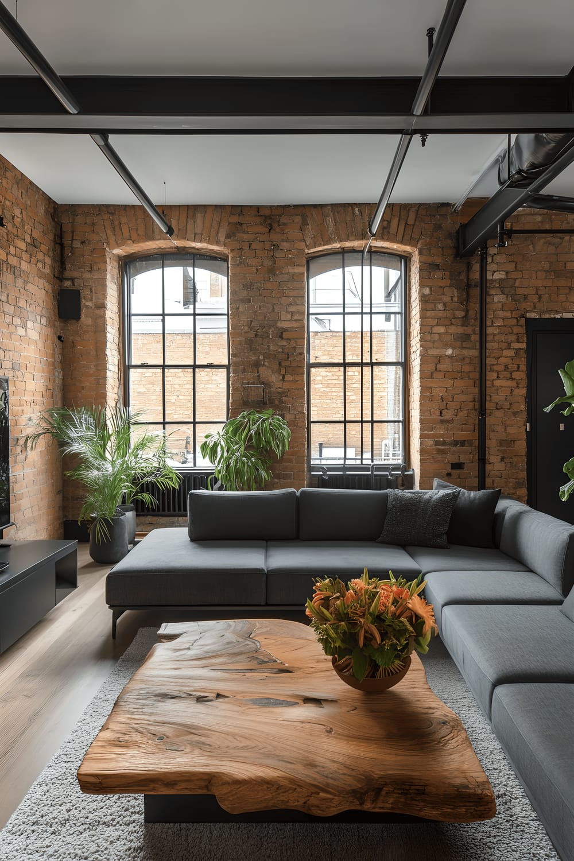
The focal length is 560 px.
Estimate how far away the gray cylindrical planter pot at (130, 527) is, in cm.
559.8
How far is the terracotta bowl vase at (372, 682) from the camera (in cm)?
191.2
